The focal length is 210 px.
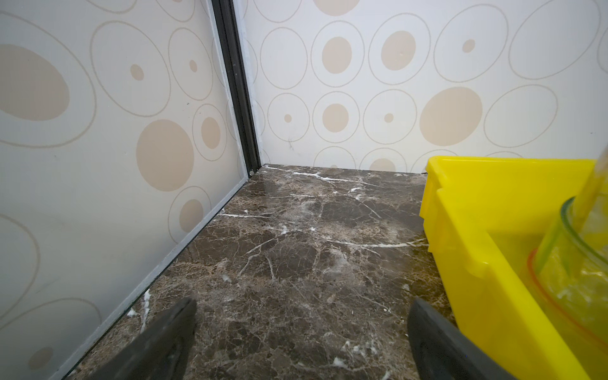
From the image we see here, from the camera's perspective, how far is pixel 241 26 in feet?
1.44

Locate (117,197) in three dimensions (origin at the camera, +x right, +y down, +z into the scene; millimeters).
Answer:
(-236, 9, 273)

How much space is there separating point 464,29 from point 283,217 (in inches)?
16.57

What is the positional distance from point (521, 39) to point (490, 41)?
0.136 ft

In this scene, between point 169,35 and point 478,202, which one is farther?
point 169,35

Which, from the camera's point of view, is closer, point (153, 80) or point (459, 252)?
point (459, 252)

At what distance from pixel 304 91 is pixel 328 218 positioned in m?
0.28

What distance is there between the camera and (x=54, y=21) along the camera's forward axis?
0.21 metres

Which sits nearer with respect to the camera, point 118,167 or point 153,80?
point 118,167

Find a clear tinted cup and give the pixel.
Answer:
[579,263]

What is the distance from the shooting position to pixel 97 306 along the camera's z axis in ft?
0.85

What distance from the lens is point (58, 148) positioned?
0.711ft

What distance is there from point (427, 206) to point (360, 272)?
4.82 inches

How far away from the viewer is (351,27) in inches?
15.47

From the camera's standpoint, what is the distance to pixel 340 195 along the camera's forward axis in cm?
39.1

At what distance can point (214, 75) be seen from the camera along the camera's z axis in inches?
16.92

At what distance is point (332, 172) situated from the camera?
0.47 m

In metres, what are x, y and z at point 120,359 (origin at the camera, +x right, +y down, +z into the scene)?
(-0.053, 0.046, 0.062)
